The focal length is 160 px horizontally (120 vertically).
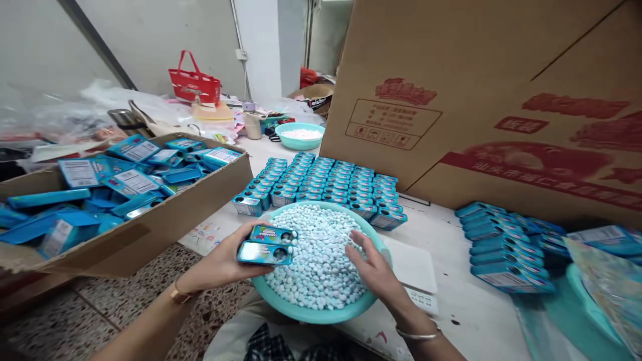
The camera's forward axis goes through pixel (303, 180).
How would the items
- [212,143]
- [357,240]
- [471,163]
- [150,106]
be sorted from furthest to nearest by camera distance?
1. [150,106]
2. [212,143]
3. [471,163]
4. [357,240]

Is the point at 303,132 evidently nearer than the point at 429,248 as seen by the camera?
No

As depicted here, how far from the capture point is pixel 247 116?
2.791 feet

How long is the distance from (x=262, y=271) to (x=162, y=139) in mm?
682

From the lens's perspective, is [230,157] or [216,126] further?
[216,126]

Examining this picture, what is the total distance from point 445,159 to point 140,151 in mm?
971

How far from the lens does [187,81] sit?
34.11 inches

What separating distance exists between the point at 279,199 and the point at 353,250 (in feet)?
0.97

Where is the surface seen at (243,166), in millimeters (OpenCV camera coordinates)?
(-212, -63, 549)

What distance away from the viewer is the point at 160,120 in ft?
2.50

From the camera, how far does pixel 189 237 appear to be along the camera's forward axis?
1.503 ft

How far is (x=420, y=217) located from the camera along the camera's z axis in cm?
57.6

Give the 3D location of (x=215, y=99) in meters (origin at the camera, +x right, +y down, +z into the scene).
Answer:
(-0.568, -0.687, 1.003)

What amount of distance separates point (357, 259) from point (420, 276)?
0.26 metres

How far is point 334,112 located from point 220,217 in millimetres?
615

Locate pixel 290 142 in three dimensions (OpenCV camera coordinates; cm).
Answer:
(-7.6, -28.9, 91.1)

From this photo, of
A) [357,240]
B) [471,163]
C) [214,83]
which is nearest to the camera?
[357,240]

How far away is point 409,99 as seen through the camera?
42.7 cm

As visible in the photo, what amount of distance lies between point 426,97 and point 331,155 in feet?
1.27

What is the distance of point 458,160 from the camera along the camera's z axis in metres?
0.48

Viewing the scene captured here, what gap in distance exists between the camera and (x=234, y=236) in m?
0.24

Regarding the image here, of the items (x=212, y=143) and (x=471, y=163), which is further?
(x=212, y=143)

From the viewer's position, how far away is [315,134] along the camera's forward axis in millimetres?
1046
